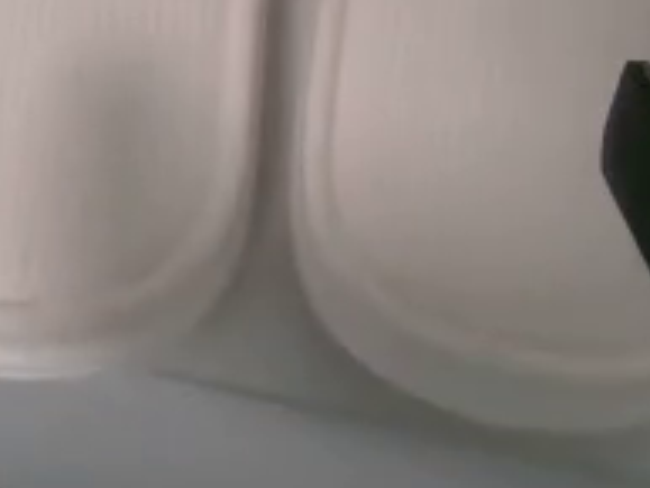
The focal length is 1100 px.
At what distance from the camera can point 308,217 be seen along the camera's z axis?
8.00 inches

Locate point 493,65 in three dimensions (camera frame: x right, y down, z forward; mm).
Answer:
(29, -33, 207)

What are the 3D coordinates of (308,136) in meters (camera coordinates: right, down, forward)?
(-0.004, -0.020, 0.203)

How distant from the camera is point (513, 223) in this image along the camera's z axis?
8.03 inches

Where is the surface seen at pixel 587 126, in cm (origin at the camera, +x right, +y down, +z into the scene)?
(4.5, -2.1, 20.5)

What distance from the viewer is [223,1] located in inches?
8.20

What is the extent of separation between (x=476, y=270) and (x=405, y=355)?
0.020 metres

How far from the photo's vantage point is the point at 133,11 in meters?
0.206

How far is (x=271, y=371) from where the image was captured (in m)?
0.209

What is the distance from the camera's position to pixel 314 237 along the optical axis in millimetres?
202

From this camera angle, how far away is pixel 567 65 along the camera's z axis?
0.684 feet

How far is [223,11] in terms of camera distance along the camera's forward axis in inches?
8.17

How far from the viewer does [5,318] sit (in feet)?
0.635
